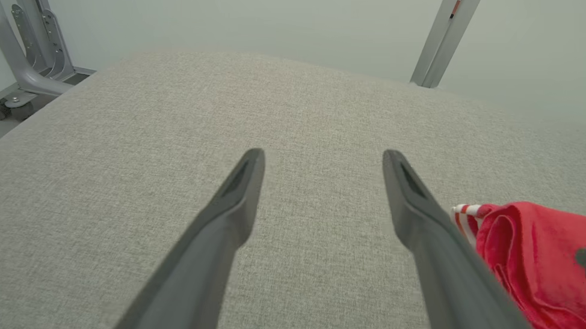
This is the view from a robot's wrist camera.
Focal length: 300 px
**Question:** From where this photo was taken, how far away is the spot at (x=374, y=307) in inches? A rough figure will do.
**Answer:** about 8 in

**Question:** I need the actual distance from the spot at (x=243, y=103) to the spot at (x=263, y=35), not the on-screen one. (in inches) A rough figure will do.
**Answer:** about 18 in

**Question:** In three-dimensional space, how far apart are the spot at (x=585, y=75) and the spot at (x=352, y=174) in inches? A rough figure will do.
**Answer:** about 31 in

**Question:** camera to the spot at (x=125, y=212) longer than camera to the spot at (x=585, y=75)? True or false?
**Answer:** false

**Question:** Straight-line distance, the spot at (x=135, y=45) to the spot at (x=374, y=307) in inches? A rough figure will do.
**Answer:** about 34 in

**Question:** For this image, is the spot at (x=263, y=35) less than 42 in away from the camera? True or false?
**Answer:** true

